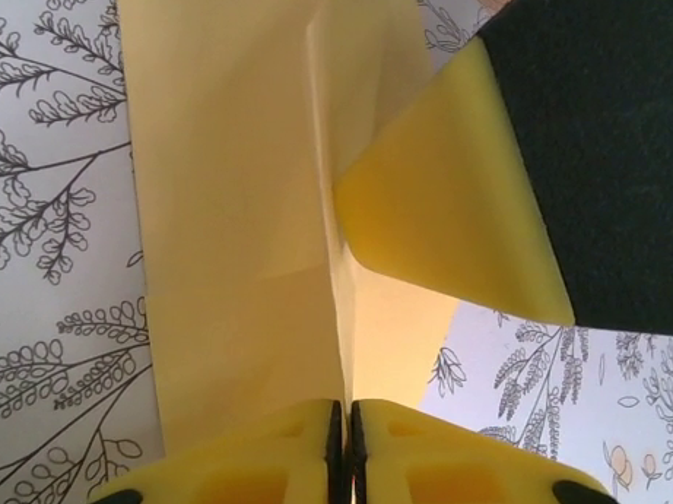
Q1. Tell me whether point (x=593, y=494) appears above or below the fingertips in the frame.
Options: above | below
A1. below

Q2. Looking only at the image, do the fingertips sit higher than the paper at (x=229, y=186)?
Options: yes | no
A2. no

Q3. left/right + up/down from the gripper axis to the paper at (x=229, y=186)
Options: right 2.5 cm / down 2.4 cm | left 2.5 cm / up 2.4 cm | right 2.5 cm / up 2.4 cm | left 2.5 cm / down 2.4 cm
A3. left 2.5 cm / up 2.4 cm

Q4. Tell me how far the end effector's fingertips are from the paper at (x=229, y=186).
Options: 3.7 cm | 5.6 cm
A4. 5.6 cm

